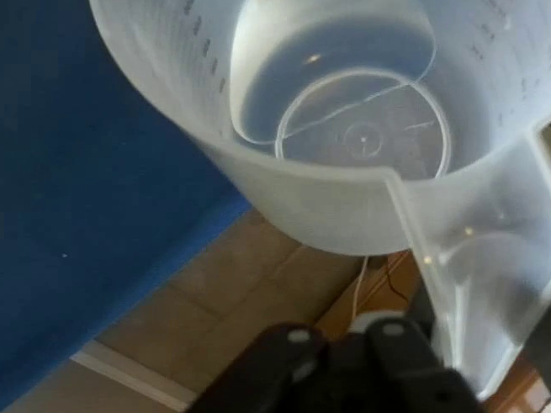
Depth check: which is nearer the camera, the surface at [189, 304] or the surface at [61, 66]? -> The surface at [61, 66].
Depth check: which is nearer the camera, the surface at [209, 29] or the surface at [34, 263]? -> The surface at [209, 29].
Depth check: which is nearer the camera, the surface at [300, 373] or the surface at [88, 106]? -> The surface at [300, 373].
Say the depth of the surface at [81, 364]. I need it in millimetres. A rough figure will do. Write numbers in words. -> One thousand five hundred forty-seven millimetres.
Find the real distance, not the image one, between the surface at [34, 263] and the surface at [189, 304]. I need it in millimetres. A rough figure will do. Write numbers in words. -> One thousand two hundred fifty-nine millimetres.
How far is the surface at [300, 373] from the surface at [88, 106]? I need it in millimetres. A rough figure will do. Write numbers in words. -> Three hundred two millimetres.
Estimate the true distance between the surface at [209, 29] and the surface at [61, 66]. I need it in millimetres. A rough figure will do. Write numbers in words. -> One hundred eighty-one millimetres.
